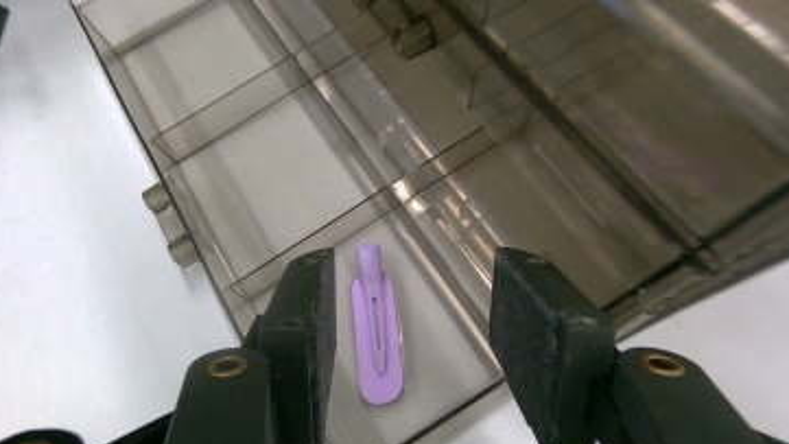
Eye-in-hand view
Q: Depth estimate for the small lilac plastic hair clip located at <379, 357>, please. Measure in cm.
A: Close to 16 cm.
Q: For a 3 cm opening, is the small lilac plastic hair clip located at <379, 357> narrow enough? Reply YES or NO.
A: YES
